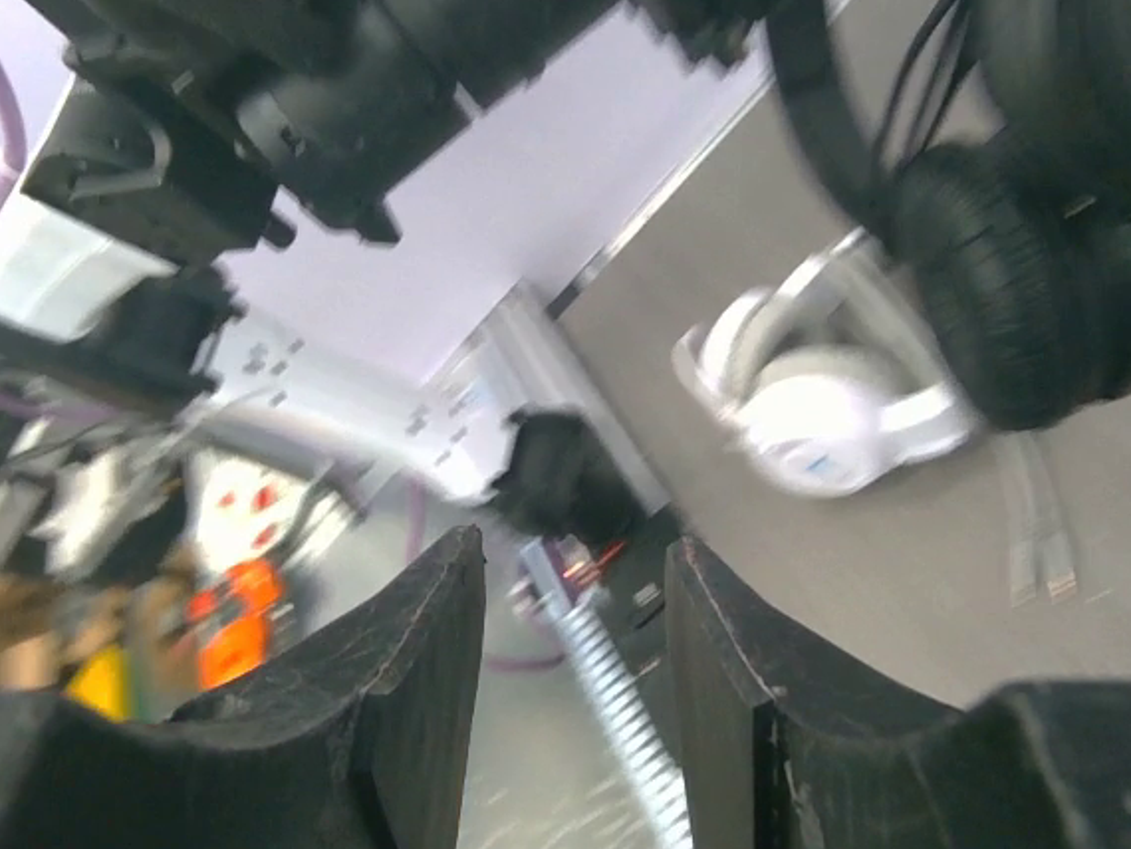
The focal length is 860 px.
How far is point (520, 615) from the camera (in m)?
0.732
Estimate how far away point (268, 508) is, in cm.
105.1
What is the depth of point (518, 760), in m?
0.676
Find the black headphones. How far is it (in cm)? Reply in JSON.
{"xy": [1040, 221], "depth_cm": 16.6}
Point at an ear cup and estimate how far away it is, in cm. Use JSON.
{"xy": [987, 260], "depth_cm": 17.2}
